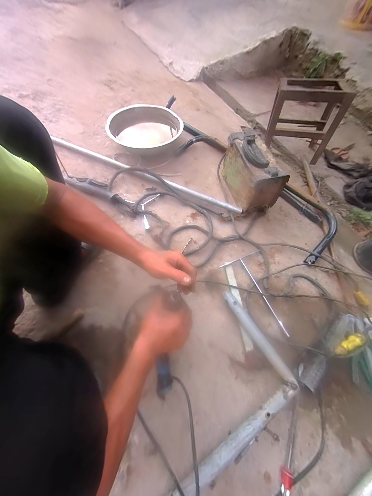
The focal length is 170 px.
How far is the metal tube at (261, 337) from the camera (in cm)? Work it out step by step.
Opposite edges: (224, 293), (296, 388)
Physical size ≈ 34.6 cm
Size in the image = √((296 − 224)² + (388 − 293)²) = 119 px
Depth = focal length × physical size / size in the image = 170 × 34.6 / 119 = 49.4 cm
